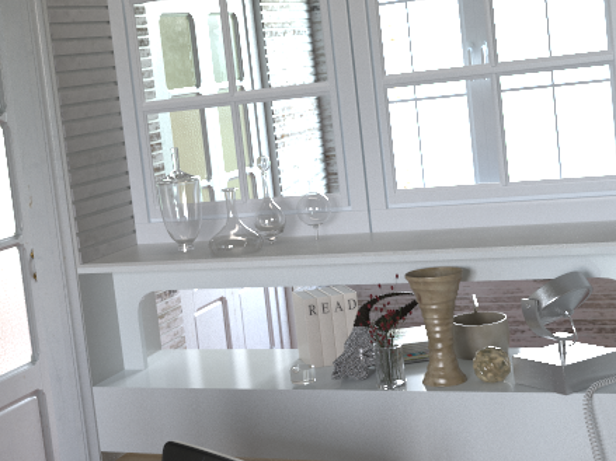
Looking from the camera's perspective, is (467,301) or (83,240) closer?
(83,240)

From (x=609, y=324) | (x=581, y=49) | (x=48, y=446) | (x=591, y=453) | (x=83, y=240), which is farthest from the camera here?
(x=609, y=324)

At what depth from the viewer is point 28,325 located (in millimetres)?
4382

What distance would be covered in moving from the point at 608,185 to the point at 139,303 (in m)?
1.32

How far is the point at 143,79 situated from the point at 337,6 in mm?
642

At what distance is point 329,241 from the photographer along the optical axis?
3354mm

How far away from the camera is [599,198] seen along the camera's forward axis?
3.22 m

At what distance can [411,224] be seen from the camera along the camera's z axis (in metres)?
3.40

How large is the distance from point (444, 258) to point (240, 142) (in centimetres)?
79

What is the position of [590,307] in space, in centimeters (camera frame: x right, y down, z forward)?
(146, 40, 675)

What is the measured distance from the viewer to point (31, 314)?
4387 mm

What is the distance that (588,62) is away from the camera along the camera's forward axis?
10.4ft

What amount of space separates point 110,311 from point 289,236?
0.57 metres

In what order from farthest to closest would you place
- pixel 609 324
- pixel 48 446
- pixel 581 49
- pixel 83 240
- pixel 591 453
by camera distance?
pixel 609 324 → pixel 48 446 → pixel 83 240 → pixel 581 49 → pixel 591 453

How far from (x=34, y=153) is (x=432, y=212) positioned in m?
1.10

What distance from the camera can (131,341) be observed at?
3611 mm

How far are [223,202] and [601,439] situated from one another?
123 centimetres

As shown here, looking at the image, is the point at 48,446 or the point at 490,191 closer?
the point at 490,191

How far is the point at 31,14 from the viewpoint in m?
3.31

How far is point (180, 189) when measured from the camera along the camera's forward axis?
11.1 feet

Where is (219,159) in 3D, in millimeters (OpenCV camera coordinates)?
(-256, -208, 3600)

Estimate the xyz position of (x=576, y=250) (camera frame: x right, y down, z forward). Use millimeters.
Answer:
(603, 44, 2934)
